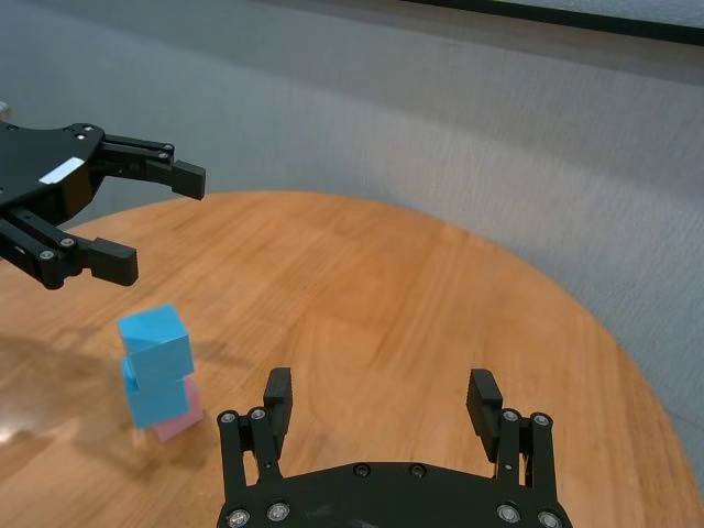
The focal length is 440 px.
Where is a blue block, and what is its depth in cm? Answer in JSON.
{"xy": [155, 336], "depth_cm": 22.6}
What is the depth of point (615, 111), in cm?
40.5
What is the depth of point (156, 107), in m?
0.864
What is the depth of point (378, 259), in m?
0.478
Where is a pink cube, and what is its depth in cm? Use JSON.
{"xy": [167, 429], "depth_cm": 27.2}
